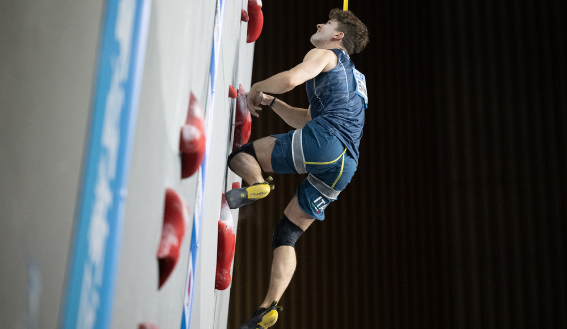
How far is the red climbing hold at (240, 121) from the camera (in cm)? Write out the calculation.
Edge pixels: (240, 84), (234, 150)
Physical size ≈ 36.2 cm
Size in the image = √((240 − 234)² + (150 − 84)²) = 66 px
Focal length ≈ 1630 px
Distance = focal length × physical size ÷ size in the image = 1630 × 36.2 ÷ 66 = 894.0 cm
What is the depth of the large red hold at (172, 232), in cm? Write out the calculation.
Edge pixels: (174, 190), (160, 288)
Physical size ≈ 21.7 cm
Size in the image = √((174 − 160)² + (288 − 190)²) = 99 px
Distance = focal length × physical size ÷ size in the image = 1630 × 21.7 ÷ 99 = 357.3 cm
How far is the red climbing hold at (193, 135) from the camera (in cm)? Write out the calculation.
Edge pixels: (191, 92), (191, 176)
Physical size ≈ 20.1 cm
Size in the image = 176 − 92 = 84 px
Distance = focal length × physical size ÷ size in the image = 1630 × 20.1 ÷ 84 = 390.0 cm
